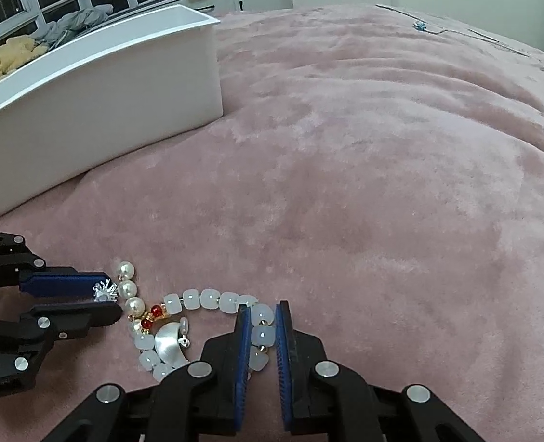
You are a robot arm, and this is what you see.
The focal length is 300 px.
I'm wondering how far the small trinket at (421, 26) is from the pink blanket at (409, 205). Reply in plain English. Straight-line distance, the pink blanket at (409, 205) to the small trinket at (421, 26): 38.3 centimetres.
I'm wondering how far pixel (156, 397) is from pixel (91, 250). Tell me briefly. Straight-line distance, pixel (91, 250) to pixel (156, 397): 14.5 centimetres.
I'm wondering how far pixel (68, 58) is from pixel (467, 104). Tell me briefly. Straight-line distance, pixel (467, 104) to pixel (68, 58): 44.3 centimetres.
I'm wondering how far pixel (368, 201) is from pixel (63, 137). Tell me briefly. Straight-line distance, pixel (63, 137) to pixel (368, 201): 23.8 centimetres.
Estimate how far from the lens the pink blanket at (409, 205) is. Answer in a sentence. The z-distance from the camera to the pink blanket at (409, 205) is 15.8 centimetres.
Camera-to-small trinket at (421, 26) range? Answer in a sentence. The camera sees the small trinket at (421, 26) at a depth of 34.4 centimetres.
